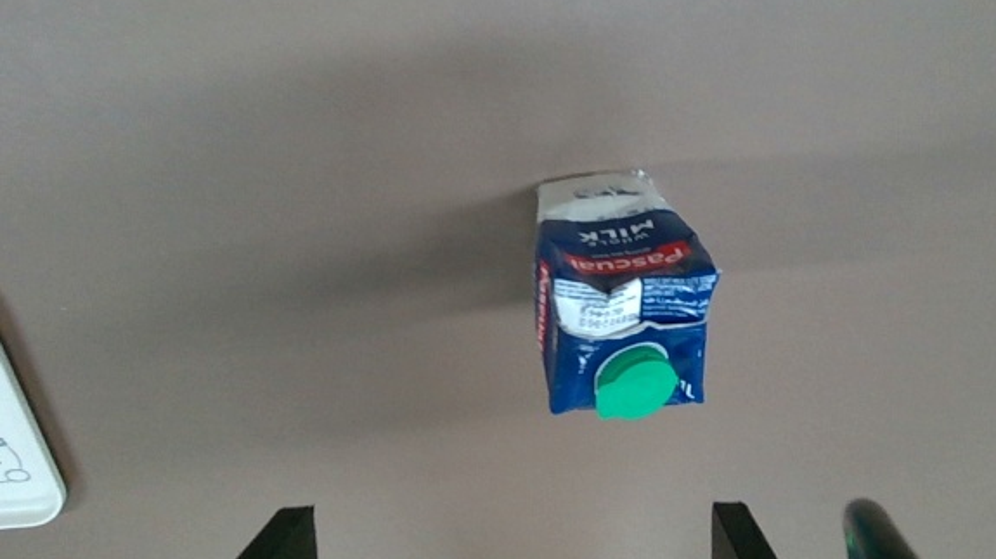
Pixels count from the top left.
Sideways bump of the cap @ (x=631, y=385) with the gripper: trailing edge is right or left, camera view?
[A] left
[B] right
[A]
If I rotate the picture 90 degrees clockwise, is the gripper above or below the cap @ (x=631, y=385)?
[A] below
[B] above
[B]
